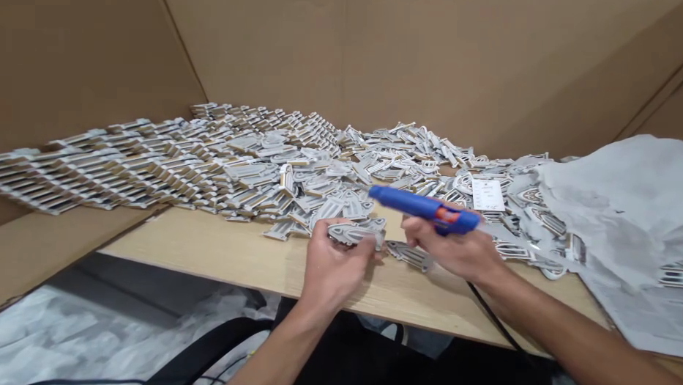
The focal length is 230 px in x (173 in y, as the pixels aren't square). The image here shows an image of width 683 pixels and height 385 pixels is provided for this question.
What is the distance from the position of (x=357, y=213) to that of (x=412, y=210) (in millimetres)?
160

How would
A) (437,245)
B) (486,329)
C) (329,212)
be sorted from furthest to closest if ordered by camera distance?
(329,212), (486,329), (437,245)

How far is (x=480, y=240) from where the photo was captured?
0.198m

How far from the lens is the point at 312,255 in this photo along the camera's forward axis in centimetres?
26.3

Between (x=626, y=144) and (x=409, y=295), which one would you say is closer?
(x=409, y=295)

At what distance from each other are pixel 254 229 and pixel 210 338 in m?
0.203

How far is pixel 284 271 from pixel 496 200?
36.8 cm

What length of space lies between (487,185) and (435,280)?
0.824 ft

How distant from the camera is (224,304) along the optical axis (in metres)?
0.845

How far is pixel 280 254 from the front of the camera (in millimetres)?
327

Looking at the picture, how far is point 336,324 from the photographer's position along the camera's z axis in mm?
428

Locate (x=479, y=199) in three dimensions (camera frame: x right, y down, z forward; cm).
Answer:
(24.3, 1.8, 37.9)

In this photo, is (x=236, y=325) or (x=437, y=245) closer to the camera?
(x=437, y=245)

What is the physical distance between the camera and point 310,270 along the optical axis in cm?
25.1

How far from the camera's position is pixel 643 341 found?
0.200 m

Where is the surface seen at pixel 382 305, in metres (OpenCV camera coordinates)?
(0.049, 0.174, 0.257)

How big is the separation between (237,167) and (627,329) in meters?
0.564

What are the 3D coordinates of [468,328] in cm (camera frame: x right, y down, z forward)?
(14.0, 19.8, 23.0)

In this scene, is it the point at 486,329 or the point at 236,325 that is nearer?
the point at 486,329

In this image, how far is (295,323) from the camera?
213 mm

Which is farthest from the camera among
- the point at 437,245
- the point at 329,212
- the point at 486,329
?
the point at 329,212

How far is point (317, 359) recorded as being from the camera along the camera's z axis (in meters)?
0.401

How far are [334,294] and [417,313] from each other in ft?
0.356
